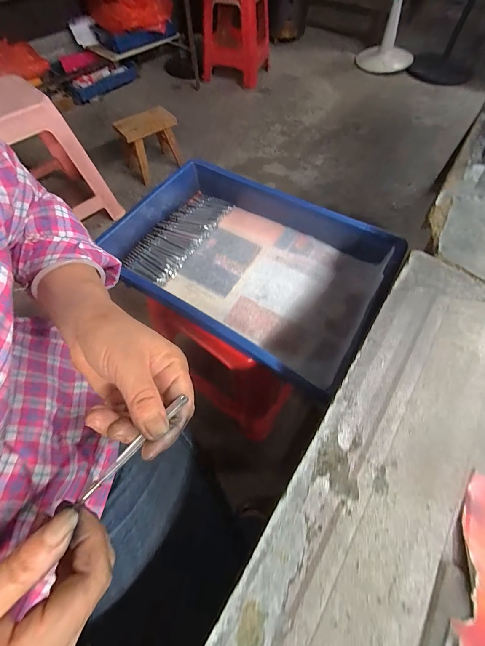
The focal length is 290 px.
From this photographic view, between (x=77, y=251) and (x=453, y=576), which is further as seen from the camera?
(x=77, y=251)

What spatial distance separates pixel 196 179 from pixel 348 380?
0.49 metres

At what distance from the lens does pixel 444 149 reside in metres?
1.10

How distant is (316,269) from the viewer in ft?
1.63

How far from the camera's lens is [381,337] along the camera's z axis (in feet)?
0.91

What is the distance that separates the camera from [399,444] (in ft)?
0.80

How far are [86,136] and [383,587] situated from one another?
2.05 m

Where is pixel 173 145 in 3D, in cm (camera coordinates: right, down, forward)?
(-31.1, -81.8, 121.3)

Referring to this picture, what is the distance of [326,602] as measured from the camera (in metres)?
0.21

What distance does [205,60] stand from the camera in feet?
4.89

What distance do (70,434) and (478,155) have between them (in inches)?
24.29

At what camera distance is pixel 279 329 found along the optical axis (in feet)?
1.53

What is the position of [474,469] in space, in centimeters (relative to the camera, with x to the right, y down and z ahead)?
(17.6, 10.6, 23.7)

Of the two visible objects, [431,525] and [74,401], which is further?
[74,401]

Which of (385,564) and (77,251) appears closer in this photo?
(385,564)

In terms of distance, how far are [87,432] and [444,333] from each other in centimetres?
36.5

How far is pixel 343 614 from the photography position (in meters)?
0.21

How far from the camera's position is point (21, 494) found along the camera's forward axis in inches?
10.62

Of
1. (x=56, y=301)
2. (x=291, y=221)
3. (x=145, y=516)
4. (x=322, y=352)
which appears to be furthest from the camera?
(x=291, y=221)

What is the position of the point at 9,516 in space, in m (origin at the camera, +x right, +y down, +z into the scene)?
(-0.185, 0.149, 0.258)

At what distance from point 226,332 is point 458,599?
0.954 feet

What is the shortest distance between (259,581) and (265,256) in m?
0.42

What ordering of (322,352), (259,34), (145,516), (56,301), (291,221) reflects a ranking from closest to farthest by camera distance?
1. (56,301)
2. (145,516)
3. (322,352)
4. (291,221)
5. (259,34)
